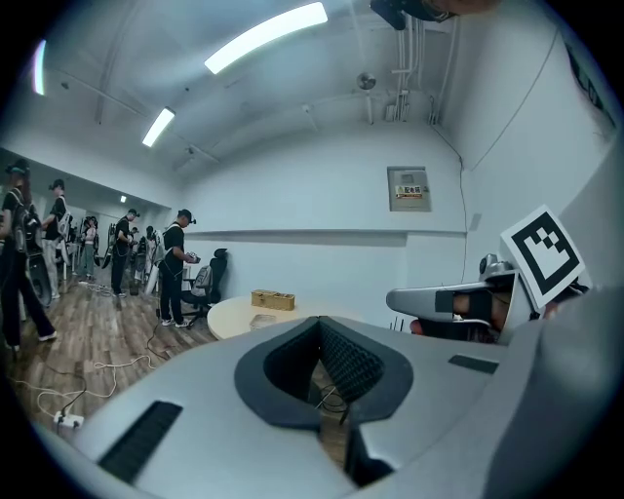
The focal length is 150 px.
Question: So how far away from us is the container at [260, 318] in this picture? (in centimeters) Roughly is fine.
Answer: 70cm.

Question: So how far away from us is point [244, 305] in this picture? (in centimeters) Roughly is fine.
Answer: 93cm.

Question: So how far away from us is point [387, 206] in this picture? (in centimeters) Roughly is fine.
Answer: 148cm.

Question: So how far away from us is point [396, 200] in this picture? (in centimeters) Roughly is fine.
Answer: 146cm.

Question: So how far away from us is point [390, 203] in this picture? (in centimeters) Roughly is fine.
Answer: 147cm.

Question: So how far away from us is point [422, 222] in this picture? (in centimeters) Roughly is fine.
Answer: 134cm.

